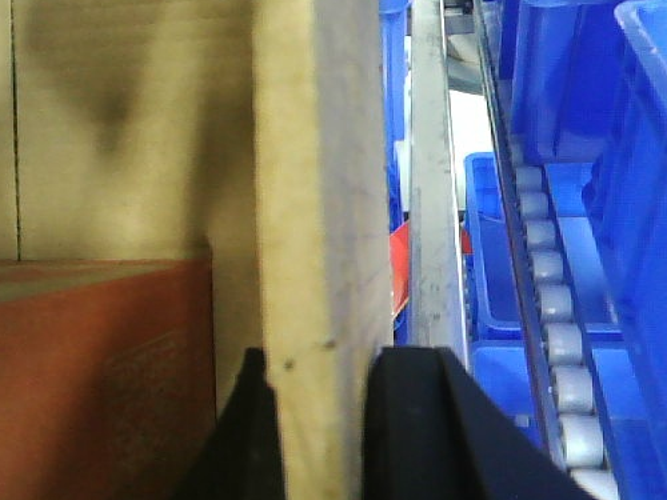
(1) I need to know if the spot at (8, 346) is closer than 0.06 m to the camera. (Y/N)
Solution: N
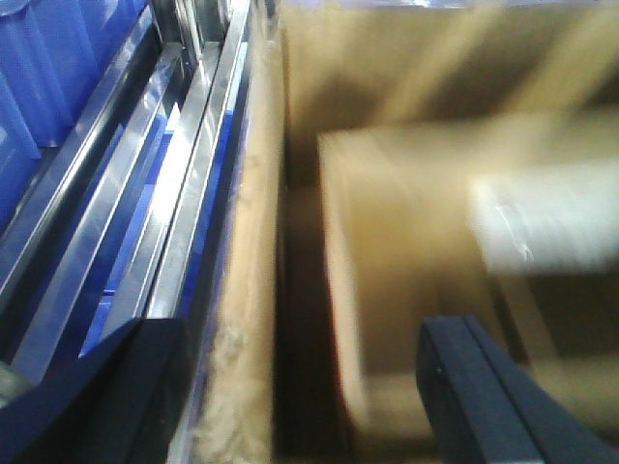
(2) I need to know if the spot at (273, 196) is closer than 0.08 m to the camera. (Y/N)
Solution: N
